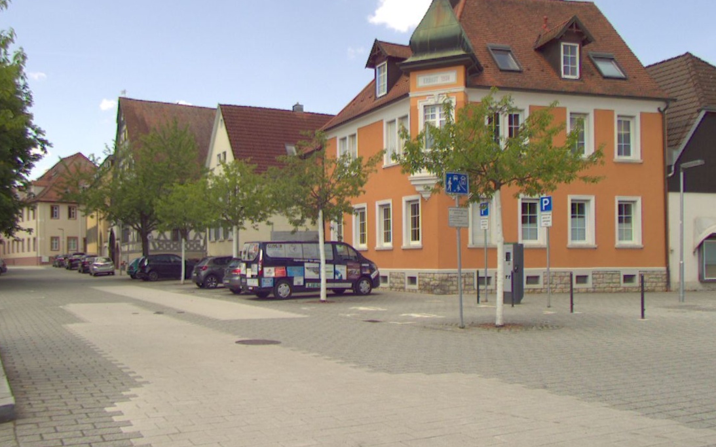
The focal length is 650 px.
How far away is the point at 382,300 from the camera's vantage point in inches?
818

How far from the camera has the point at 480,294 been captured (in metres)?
23.3

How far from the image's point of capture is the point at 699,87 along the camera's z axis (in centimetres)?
2956

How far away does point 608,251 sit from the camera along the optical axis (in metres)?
26.8

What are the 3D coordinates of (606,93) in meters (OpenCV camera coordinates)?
(9.66, -4.86, 26.88)

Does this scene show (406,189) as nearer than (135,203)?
Yes

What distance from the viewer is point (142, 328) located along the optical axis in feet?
41.2

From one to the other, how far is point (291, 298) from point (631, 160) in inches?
591

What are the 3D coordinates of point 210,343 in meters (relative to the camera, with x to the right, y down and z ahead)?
(-2.39, 1.88, 10.29)

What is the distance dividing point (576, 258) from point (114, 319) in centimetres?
1839

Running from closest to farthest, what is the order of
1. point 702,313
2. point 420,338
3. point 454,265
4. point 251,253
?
point 420,338 < point 702,313 < point 251,253 < point 454,265

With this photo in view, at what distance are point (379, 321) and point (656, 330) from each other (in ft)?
18.2

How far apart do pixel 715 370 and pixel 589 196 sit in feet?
61.8

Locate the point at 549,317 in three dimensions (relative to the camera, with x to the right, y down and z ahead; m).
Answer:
(4.38, 2.11, 15.46)

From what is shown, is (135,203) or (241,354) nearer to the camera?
(241,354)

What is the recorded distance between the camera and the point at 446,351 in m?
10.0

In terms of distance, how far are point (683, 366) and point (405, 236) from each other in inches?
695

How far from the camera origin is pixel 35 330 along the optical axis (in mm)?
11883

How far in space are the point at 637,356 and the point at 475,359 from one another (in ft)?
8.11

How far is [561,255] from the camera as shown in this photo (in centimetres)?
2614

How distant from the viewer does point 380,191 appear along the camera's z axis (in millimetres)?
27860

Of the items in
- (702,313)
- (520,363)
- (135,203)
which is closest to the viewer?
(520,363)

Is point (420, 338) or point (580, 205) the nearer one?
point (420, 338)
